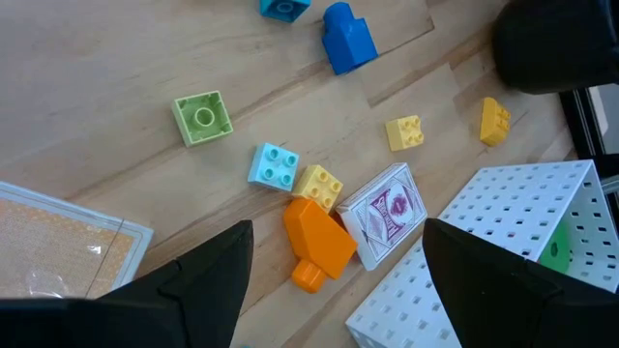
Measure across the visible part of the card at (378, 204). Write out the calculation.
Real size ≈ 7.0 cm
Edge pixels: (364, 186), (404, 240)
Apparent size = √((404 − 364)² + (240 − 186)²) = 67 px
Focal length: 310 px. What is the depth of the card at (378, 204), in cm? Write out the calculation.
Distance = focal length × real size ÷ apparent size = 310 × 7.0 ÷ 67 = 32.4 cm
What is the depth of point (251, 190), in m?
0.257
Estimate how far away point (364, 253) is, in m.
0.291
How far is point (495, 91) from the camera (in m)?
0.455
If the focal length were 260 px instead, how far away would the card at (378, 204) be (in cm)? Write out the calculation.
Distance = focal length × real size ÷ apparent size = 260 × 7.0 ÷ 67 = 27.2 cm
